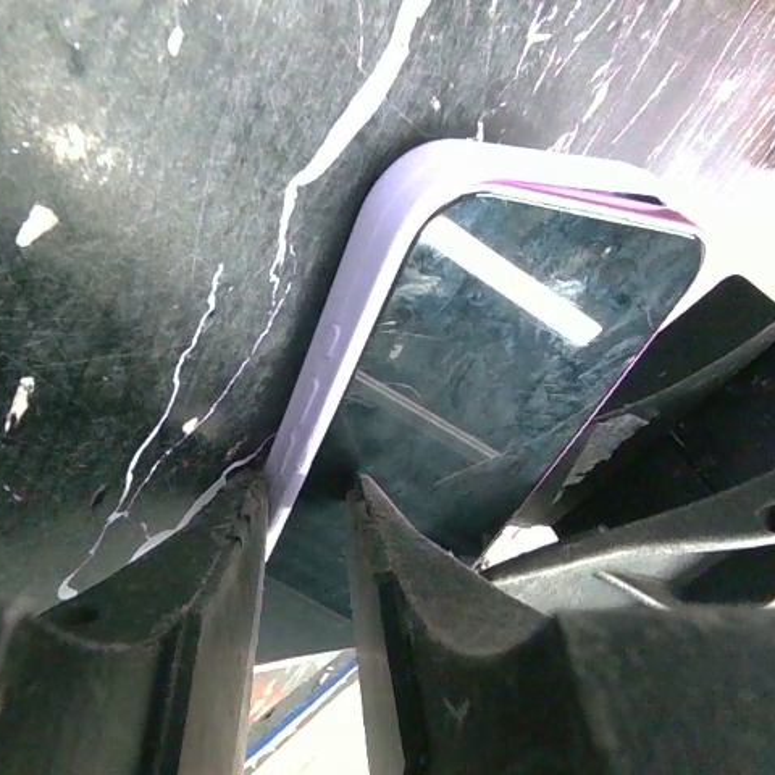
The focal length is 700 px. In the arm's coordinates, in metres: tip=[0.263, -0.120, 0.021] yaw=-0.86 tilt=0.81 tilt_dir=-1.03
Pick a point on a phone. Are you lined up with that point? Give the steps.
Phone: at (522, 262)
Going straight down, the gripper lands at: (300, 477)
Offset right in the image ~ 0.041 m
Offset up in the image ~ 0.045 m
Image right, in the arm's axes = (cos(yaw), sin(yaw)) = (cos(-0.86), sin(-0.86)) = (0.652, -0.758)
Image up, in the arm's axes = (-sin(yaw), cos(yaw)) = (0.758, 0.652)
Move = offset right * image right + offset up * image up = 0.041 * (0.652, -0.758) + 0.045 * (0.758, 0.652) = (0.061, -0.002) m
New position = tip + move = (0.263, -0.120) + (0.061, -0.002) = (0.324, -0.122) m
Length of the move = sqrt(0.061**2 + (-0.002)**2) = 0.061 m
Lined up (within 0.02 m)? 0.061 >= 0.02, so no
